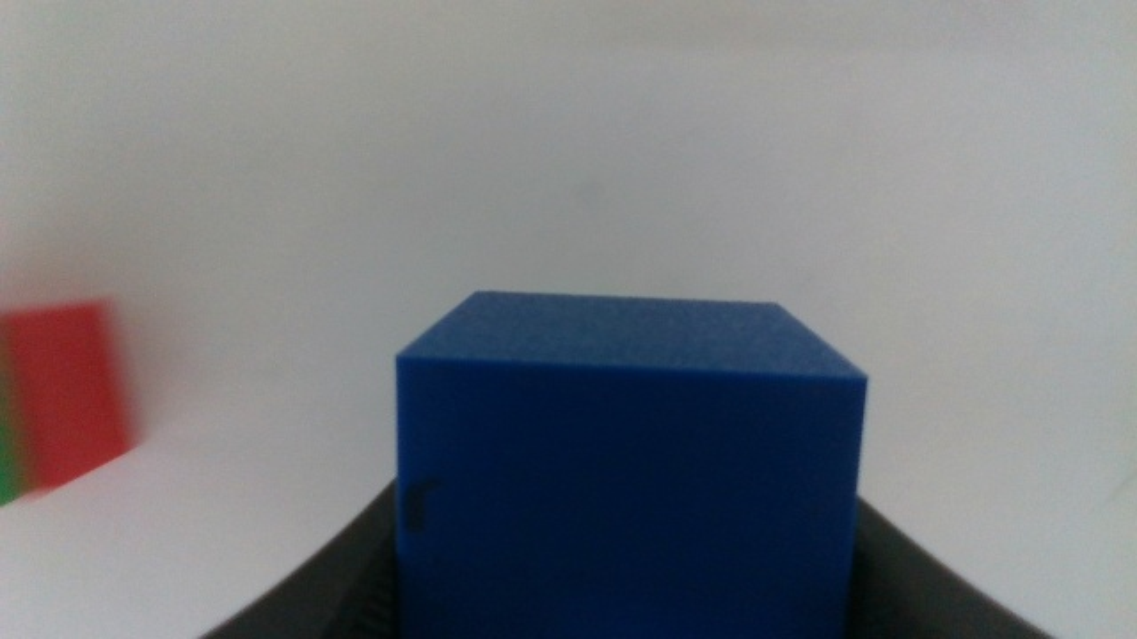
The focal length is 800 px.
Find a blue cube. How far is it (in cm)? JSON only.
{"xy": [620, 480], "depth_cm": 9.4}
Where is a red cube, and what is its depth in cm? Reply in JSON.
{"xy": [66, 391], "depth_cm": 23.3}
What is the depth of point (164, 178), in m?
0.249
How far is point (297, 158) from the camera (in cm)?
25.0
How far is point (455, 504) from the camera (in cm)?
9.5
